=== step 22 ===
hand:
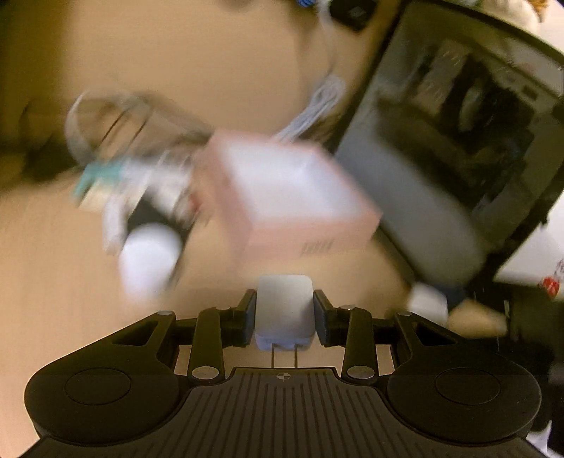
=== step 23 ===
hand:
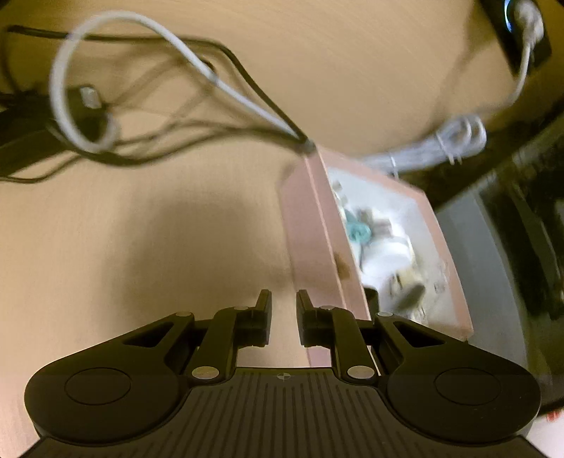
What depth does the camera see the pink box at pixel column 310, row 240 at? 20.7 centimeters
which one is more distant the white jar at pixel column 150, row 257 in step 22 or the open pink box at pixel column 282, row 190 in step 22 the open pink box
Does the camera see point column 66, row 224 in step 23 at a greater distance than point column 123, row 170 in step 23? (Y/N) N
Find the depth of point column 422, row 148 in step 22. 36.6 centimeters
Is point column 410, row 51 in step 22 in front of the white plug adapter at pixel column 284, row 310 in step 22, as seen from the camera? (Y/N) N
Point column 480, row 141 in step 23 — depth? 24.8 centimeters
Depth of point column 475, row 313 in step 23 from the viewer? 27.2 centimeters
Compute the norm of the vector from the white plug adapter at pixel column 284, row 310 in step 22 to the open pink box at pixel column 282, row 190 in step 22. 32.5 centimeters
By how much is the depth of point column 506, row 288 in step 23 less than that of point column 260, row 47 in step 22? 11.5 centimeters
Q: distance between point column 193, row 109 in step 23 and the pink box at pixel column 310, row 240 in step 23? 17.1 centimeters
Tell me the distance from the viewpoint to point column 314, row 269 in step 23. 19.9 centimeters
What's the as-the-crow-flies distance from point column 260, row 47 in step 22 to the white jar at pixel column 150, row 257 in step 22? 36.5 centimeters
